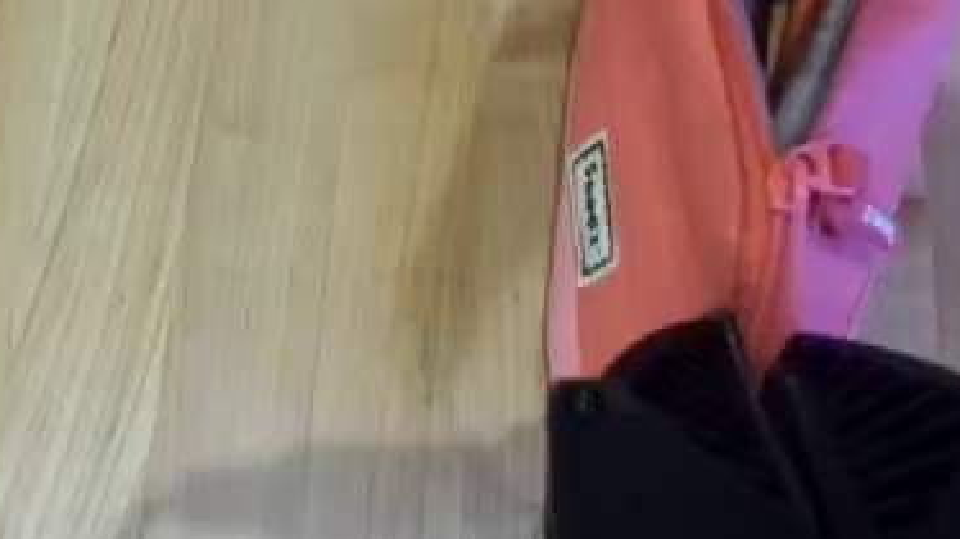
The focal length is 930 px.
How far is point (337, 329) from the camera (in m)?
0.279
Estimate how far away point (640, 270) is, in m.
0.203
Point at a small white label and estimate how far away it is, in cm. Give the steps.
Position in the image: (586, 162)
Opposite edges: (586, 141), (597, 279)
Span in pixels = sqrt((597 - 586)**2 + (279 - 141)**2) = 138 px
True span ~ 3.3 cm
Distance from the camera = focal length * true span / span in pixels = 930 * 3.3 / 138 = 22.2 cm
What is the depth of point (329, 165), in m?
0.294
